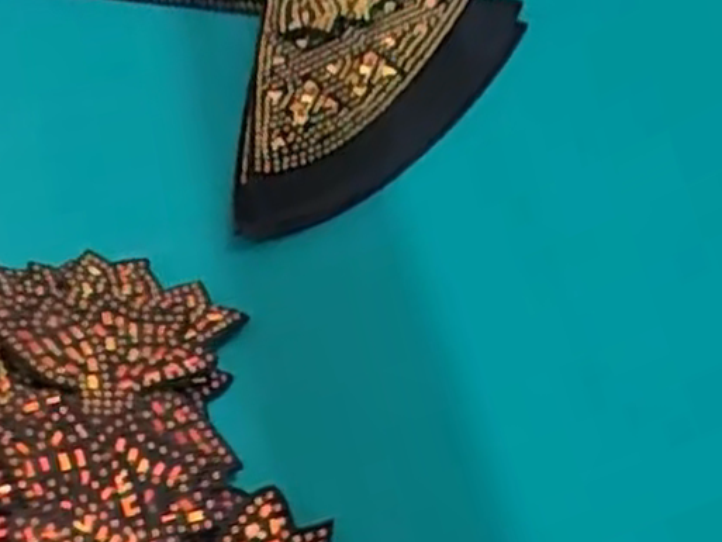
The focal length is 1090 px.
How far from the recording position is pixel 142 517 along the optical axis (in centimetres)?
26.7

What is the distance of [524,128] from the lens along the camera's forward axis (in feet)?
1.434

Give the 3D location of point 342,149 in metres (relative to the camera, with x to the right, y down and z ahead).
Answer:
(-0.007, -0.043, 0.391)

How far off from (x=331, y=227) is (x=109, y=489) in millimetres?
135

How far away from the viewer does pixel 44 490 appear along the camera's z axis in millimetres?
265

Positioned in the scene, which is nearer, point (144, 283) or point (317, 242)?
point (144, 283)

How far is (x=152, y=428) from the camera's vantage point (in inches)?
11.43

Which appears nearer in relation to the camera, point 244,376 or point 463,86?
point 244,376

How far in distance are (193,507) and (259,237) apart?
11.0cm

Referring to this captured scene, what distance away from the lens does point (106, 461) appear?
275 millimetres

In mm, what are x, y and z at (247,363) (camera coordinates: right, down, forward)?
(-39, 32, 372)

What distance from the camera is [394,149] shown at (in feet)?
1.286

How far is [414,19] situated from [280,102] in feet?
0.240

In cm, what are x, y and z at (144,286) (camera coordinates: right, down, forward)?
(-6.7, 0.5, 33.1)

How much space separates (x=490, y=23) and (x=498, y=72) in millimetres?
28

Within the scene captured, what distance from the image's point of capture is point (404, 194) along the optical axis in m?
0.389

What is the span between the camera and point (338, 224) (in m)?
0.372

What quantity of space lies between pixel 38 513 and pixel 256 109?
0.187 metres

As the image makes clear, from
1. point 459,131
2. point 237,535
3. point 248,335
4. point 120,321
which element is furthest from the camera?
point 459,131

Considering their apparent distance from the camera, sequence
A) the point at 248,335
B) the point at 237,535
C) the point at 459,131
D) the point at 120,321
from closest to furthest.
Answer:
the point at 237,535, the point at 120,321, the point at 248,335, the point at 459,131

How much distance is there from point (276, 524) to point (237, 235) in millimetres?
111

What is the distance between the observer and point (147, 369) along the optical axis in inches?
11.92
